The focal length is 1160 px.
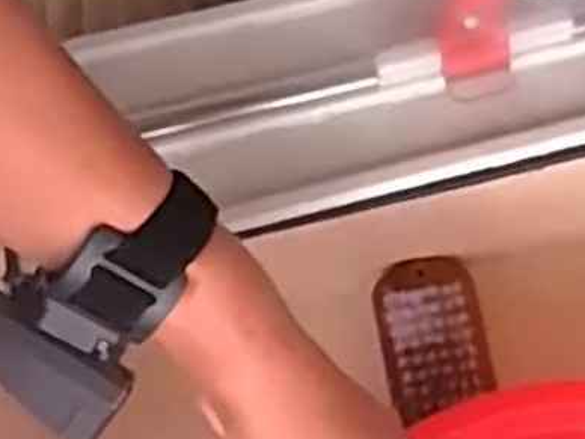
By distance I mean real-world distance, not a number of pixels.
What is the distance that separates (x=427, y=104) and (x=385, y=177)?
41 millimetres

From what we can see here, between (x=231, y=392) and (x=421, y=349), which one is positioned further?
(x=421, y=349)

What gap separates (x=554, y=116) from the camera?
1.655 ft

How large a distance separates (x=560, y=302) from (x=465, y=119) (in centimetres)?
23.3

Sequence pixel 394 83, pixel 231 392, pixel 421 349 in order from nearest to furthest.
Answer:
pixel 231 392 < pixel 394 83 < pixel 421 349

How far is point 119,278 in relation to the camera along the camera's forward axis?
37.9cm

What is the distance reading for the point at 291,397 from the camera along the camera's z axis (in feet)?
1.32

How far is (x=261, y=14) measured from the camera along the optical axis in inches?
21.29

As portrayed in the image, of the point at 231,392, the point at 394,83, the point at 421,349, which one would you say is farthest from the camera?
the point at 421,349

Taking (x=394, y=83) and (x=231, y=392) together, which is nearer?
(x=231, y=392)

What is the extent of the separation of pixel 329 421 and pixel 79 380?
87 millimetres

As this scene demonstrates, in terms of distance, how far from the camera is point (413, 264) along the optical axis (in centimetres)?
67.7

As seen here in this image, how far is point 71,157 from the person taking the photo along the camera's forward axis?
0.37 m

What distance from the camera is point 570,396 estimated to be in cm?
58.5

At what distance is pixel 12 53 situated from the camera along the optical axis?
14.30 inches

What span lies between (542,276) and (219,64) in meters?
0.27

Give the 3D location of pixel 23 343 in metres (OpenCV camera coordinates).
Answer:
(-0.091, 0.042, 0.409)

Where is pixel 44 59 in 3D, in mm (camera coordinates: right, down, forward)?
(-77, -50, 369)

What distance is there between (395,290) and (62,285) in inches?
12.23

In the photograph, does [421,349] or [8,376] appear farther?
[421,349]

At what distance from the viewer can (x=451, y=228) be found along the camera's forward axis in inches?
25.85

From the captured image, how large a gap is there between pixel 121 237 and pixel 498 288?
0.36 metres

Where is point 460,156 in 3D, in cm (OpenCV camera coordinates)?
(7.3, -2.7, 49.7)
